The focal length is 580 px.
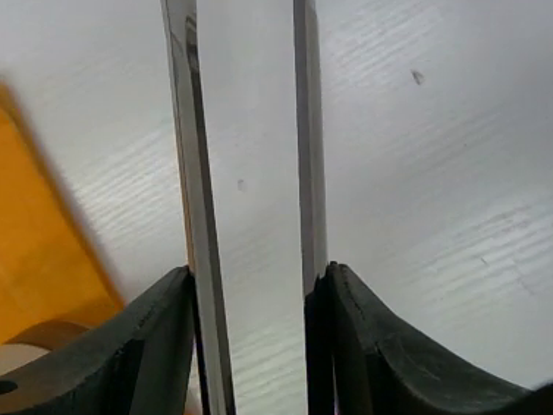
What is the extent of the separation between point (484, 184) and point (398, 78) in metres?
0.06

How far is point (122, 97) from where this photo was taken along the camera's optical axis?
26.8 cm

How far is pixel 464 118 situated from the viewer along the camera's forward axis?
0.25 meters

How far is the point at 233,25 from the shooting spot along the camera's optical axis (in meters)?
0.26

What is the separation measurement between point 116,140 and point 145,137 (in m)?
0.01

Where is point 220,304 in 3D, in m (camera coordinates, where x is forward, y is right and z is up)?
(0.274, -0.026, -0.046)

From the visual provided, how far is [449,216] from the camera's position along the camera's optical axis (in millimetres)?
259

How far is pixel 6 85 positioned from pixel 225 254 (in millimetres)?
130

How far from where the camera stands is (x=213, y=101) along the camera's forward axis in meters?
0.26

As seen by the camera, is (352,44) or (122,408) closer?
(122,408)

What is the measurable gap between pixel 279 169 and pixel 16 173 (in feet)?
0.41

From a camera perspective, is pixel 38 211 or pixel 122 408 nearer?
pixel 122 408

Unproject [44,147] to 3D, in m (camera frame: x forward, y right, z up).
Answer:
(0.274, -0.109, 0.028)

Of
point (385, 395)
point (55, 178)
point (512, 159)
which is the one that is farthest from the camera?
point (55, 178)

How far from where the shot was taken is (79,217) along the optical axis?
0.905 ft

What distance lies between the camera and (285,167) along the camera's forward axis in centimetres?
26.4

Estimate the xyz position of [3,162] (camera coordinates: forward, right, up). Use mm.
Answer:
(272, -128, 21)

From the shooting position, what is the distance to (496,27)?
249 millimetres

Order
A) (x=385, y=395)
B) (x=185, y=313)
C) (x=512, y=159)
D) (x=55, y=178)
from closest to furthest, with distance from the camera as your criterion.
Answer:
(x=385, y=395), (x=185, y=313), (x=512, y=159), (x=55, y=178)

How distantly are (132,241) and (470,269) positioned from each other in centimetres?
15.6

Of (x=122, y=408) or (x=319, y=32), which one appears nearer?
(x=122, y=408)

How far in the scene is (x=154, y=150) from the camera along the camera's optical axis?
0.27 meters

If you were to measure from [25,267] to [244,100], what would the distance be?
131 millimetres
